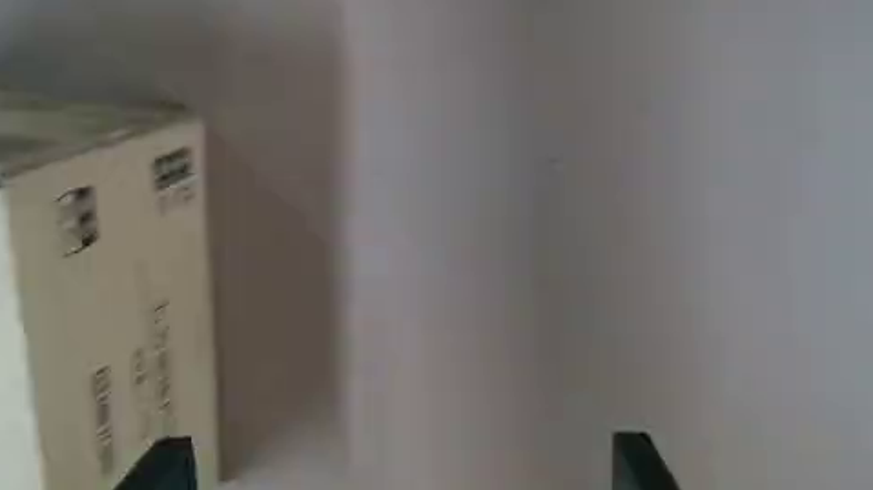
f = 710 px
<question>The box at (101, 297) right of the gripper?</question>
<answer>No.</answer>
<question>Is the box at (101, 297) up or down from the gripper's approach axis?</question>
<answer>Down.</answer>
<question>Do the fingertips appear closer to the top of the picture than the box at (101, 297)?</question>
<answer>No.</answer>
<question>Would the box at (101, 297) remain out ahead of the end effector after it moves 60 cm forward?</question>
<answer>No.</answer>
